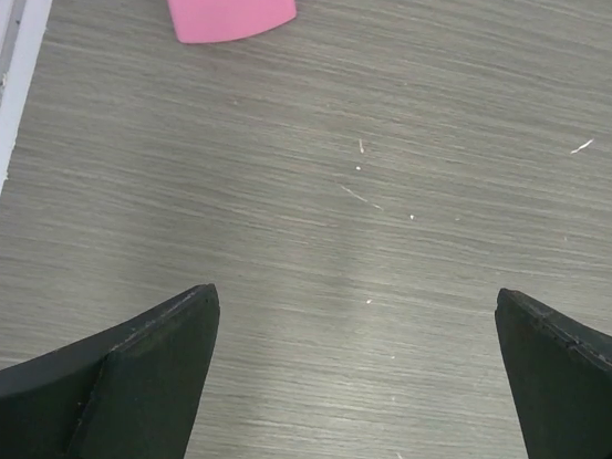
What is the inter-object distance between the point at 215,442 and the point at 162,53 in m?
0.287

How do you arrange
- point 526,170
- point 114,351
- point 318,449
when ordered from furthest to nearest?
point 526,170 → point 318,449 → point 114,351

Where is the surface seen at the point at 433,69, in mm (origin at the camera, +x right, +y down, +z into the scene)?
(103, -130, 378)

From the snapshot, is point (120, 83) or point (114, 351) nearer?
point (114, 351)

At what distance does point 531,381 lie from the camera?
11.1 centimetres

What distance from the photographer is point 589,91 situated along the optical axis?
0.379 metres

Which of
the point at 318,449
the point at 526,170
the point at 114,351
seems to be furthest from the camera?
the point at 526,170

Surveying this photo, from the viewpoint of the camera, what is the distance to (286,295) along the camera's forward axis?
35.5 cm

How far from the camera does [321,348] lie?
351mm

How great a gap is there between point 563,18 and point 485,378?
1.017ft

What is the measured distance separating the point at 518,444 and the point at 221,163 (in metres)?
0.310

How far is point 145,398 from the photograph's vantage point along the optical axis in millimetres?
104

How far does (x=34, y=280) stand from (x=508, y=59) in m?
0.397

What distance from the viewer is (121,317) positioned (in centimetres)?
35.2

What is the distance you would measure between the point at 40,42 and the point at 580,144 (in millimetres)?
426

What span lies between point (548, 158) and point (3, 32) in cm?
43.7

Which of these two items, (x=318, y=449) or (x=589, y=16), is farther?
(x=589, y=16)

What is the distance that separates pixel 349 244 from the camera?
0.360m

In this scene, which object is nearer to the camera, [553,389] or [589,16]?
[553,389]

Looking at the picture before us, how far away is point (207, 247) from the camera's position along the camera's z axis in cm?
35.8

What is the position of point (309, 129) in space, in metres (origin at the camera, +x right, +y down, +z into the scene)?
(0.004, -0.076, 0.370)

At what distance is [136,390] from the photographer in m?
0.100

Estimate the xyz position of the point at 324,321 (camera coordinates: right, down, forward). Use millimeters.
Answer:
(15, 68, 353)
